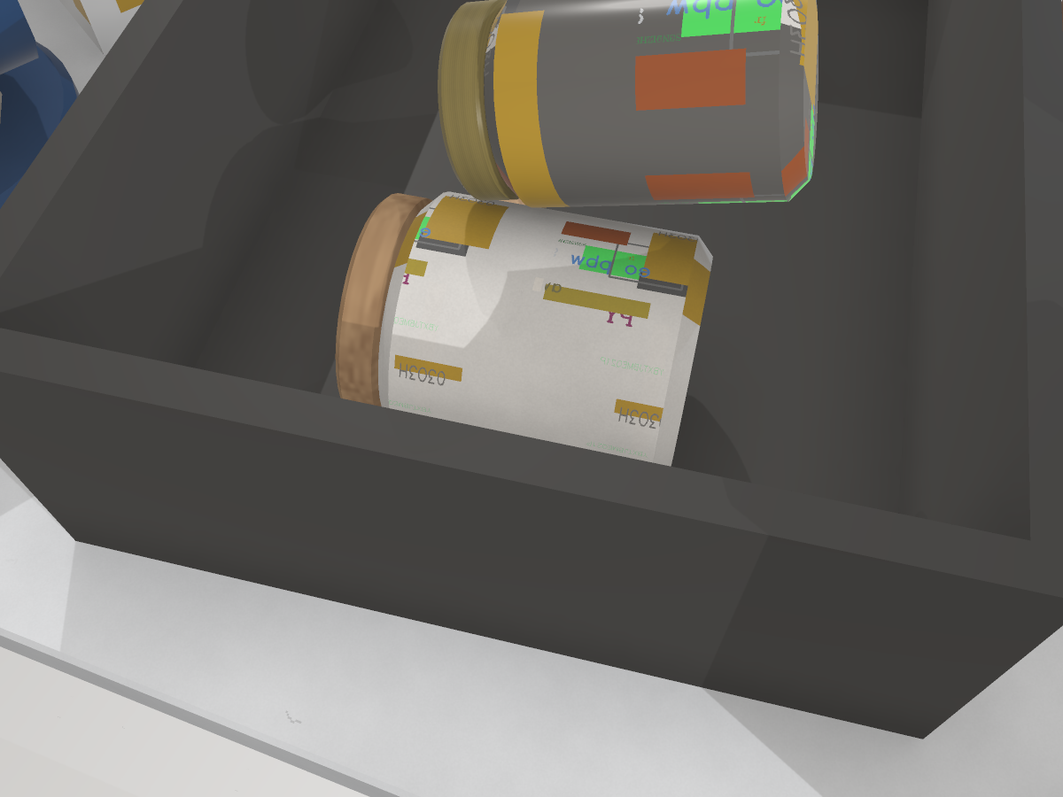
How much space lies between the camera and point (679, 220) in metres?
0.450

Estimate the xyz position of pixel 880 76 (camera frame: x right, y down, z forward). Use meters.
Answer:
(0.168, -0.155, 0.498)

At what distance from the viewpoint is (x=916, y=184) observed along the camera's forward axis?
18.10 inches

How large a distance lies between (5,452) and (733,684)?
240mm

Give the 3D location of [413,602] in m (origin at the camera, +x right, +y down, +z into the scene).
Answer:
(-0.039, 0.068, 0.342)

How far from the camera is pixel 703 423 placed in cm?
39.4

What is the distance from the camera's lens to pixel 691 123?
28.9 centimetres

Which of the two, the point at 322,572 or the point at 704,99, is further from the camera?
the point at 322,572

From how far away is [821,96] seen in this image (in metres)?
0.490

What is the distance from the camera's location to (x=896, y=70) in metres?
0.500

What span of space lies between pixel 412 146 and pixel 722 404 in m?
0.190

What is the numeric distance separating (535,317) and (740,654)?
11.9cm

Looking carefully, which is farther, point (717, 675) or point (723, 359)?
point (723, 359)

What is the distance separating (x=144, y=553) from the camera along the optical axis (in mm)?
366

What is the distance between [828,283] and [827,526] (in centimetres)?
21.0

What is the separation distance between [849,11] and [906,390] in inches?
9.09

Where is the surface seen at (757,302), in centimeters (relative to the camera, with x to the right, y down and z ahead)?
(9.3, -4.0, 42.5)

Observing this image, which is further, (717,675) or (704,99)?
(717,675)

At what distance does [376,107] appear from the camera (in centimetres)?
48.9

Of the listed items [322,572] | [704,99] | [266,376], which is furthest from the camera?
[266,376]

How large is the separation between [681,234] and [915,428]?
0.115 meters

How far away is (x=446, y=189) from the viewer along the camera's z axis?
46.0 centimetres

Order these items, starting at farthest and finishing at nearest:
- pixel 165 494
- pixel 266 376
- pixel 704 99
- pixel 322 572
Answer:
1. pixel 266 376
2. pixel 322 572
3. pixel 165 494
4. pixel 704 99
